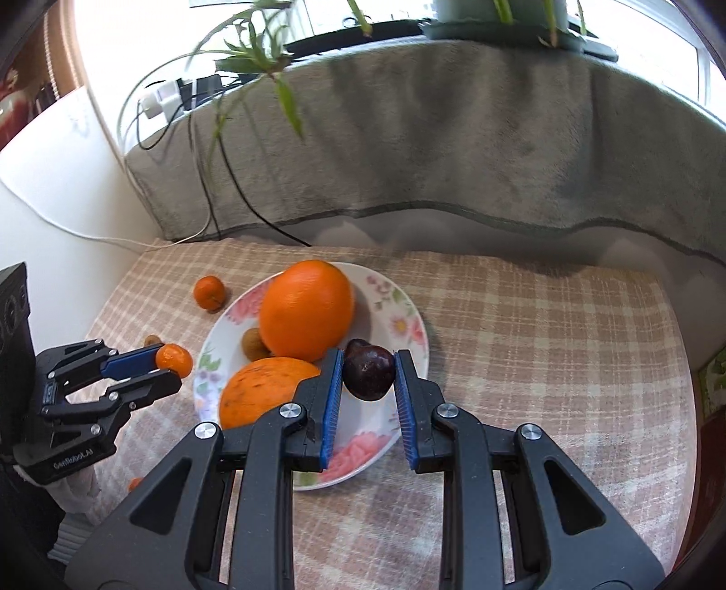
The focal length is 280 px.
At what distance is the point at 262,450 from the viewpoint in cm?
6.0

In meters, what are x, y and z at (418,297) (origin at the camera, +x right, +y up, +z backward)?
(0.046, -0.010, -0.237)

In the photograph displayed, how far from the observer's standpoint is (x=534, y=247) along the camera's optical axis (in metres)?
0.233

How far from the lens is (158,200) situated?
0.386 meters

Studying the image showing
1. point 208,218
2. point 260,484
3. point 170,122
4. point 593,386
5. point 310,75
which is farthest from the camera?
point 208,218

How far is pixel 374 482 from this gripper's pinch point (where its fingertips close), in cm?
8.8

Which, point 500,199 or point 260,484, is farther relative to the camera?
point 500,199

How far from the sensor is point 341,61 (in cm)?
17.0

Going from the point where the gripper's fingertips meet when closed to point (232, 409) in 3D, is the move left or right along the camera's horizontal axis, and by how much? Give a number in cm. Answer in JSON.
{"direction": "left", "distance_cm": 7.0}

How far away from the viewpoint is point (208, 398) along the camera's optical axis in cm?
17.6

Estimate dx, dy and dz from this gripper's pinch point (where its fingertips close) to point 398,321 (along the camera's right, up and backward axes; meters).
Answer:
(0.022, 0.012, -0.064)

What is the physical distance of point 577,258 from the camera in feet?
0.729

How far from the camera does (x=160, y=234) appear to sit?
0.458m

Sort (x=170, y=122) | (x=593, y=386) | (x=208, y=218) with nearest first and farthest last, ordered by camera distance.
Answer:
1. (x=593, y=386)
2. (x=170, y=122)
3. (x=208, y=218)

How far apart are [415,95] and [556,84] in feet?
0.361

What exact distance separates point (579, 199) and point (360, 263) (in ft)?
0.698

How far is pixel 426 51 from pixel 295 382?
0.236m

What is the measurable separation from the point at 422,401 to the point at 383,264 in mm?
198

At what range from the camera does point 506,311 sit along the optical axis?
20.7cm

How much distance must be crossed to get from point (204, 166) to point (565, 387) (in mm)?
445

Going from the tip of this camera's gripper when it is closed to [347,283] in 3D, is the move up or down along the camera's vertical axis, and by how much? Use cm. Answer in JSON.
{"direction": "up", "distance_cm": 3.8}

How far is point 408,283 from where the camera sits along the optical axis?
25.0 centimetres

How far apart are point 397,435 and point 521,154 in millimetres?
202

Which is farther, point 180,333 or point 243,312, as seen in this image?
point 180,333

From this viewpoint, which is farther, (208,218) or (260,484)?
(208,218)

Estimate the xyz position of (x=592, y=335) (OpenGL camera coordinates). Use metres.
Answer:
(0.186, -0.040, -0.169)

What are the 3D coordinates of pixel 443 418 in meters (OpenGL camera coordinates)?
(0.024, -0.040, -0.075)
